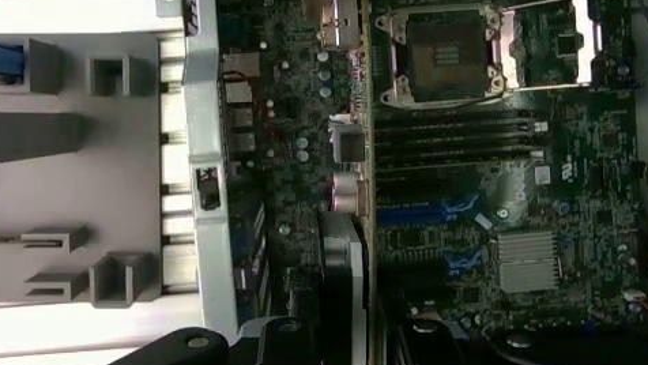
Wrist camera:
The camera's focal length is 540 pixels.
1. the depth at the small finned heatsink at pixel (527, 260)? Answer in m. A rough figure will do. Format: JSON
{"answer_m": 0.40}
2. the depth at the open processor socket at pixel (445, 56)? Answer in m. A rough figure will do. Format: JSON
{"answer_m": 0.40}
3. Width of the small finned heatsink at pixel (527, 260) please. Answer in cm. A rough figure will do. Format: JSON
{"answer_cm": 4}
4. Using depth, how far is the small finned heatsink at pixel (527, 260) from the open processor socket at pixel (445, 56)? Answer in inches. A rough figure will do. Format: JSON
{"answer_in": 7}
